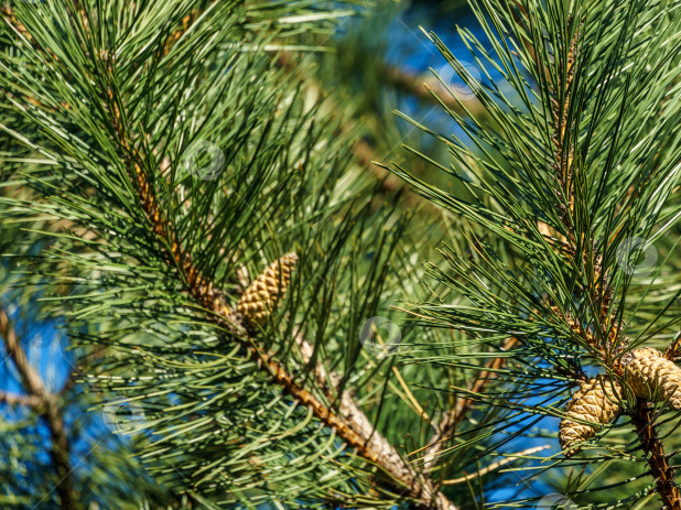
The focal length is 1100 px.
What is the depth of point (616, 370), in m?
0.76
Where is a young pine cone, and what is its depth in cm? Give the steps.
Location: (588, 410)
Edge pixels: (561, 448), (613, 380)
Apparent size = √((613 − 561)² + (448 − 380)²) = 86 px
True size ≈ 5.8 cm
Depth = focal length × true size ÷ apparent size = 1100 × 5.8 ÷ 86 = 74.2 cm
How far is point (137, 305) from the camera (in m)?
0.93
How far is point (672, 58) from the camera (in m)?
0.78
